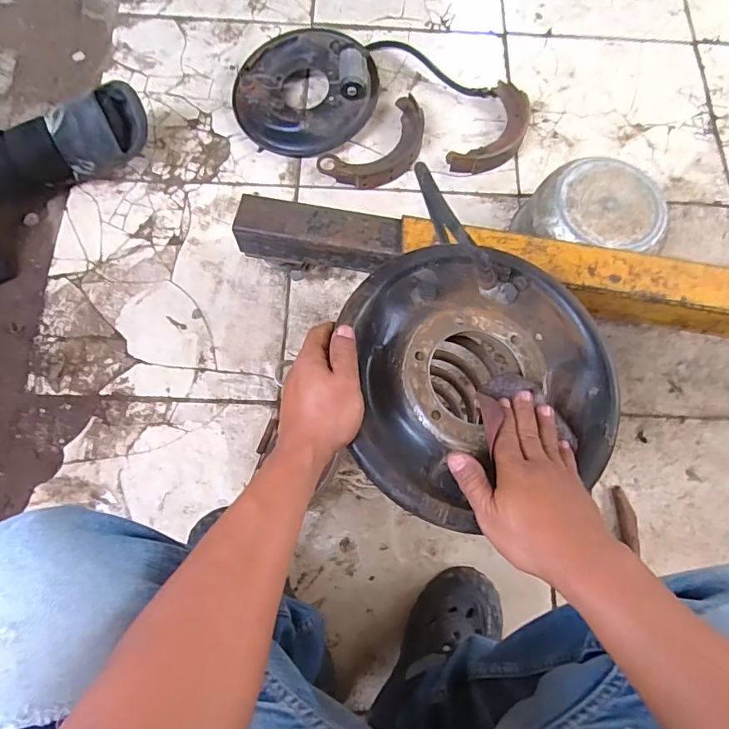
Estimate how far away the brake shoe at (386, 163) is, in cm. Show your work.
Edge pixels: (322, 174), (417, 102)
Physical span across the view ≈ 22.6 cm
Span in pixels = √((417 - 322)² + (174 - 102)²) = 119 px
Focal length ≈ 480 px
Depth = focal length × physical span / span in pixels = 480 × 22.6 / 119 = 91.2 cm
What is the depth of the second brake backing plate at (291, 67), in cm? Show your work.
Edge pixels: (232, 93), (378, 93)
Physical span across the view ≈ 27.0 cm
Span in pixels = 378 - 232 = 146 px
Depth = focal length × physical span / span in pixels = 480 × 27.0 / 146 = 88.8 cm
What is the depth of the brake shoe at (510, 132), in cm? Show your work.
Edge pixels: (515, 85), (453, 172)
Physical span across the view ≈ 20.7 cm
Span in pixels = √((515 - 453)² + (172 - 85)²) = 107 px
Depth = focal length × physical span / span in pixels = 480 × 20.7 / 107 = 92.9 cm
